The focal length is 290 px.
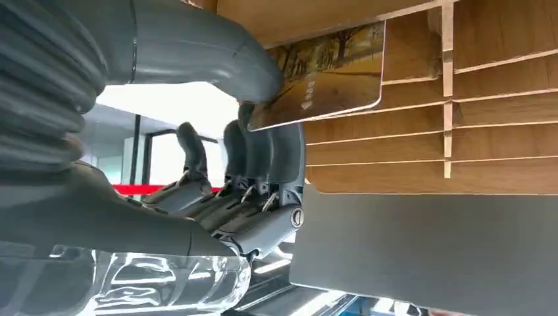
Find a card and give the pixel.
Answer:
(322, 76)

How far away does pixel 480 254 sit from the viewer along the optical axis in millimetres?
227

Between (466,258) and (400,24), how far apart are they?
201 mm

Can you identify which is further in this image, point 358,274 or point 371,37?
point 358,274

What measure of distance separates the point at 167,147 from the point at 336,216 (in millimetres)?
3512

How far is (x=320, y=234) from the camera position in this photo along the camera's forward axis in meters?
0.302

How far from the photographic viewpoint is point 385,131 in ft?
0.557

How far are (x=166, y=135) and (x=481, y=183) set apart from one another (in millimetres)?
3677

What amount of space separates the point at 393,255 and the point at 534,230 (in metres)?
0.105

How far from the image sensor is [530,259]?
210 millimetres

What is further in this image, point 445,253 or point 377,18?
point 445,253

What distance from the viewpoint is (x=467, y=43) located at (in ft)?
0.375

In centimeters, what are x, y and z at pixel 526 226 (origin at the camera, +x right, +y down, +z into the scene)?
(18.9, 5.1, 21.6)

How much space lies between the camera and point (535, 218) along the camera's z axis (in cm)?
21.4

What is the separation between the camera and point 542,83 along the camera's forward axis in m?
0.114

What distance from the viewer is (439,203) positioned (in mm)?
250

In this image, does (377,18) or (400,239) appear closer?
(377,18)

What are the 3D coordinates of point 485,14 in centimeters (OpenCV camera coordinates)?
(8.2, -5.8, 11.2)
